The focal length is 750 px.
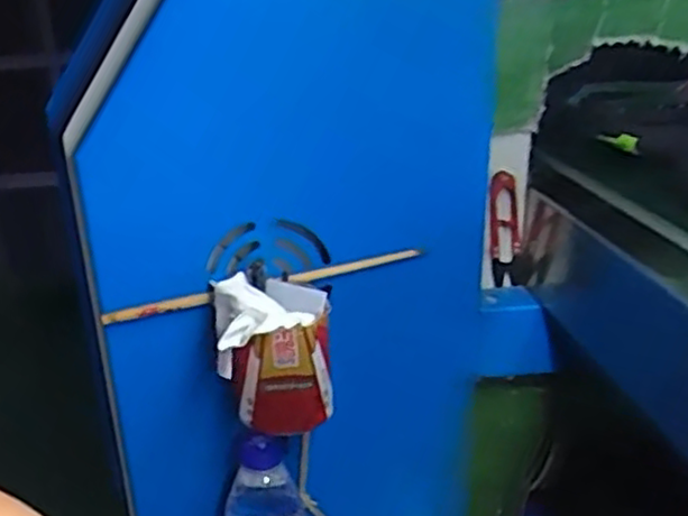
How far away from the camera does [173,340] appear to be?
54.3cm

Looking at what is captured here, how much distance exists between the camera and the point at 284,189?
785 millimetres

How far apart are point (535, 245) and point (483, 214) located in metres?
0.05

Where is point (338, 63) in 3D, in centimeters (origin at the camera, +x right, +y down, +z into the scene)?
(-0.7, -15.0, 59.8)

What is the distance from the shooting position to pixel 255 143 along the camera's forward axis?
2.488 ft

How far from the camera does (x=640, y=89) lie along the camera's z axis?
786 millimetres

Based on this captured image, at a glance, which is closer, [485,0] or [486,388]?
[485,0]

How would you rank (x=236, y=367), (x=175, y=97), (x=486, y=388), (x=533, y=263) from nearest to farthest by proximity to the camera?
(x=236, y=367) → (x=533, y=263) → (x=486, y=388) → (x=175, y=97)

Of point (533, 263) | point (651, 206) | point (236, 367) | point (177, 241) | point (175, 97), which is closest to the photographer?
point (236, 367)

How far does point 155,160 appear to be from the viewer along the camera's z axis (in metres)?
0.84

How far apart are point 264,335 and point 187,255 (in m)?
0.46

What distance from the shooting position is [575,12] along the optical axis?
22.07 inches

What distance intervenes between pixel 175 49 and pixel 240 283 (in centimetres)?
31.7

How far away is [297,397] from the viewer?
49.8 cm

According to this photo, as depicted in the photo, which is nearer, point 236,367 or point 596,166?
point 236,367

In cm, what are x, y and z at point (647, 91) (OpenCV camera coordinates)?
(29.0, -16.0, 78.9)

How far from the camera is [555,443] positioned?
665 mm

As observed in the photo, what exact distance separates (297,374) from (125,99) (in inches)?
17.07

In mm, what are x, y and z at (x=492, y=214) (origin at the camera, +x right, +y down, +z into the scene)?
(110, -32, 593)

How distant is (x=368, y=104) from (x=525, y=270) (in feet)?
0.59

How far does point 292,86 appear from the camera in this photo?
66.5cm

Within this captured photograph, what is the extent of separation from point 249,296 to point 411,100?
0.673ft

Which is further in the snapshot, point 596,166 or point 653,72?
point 653,72
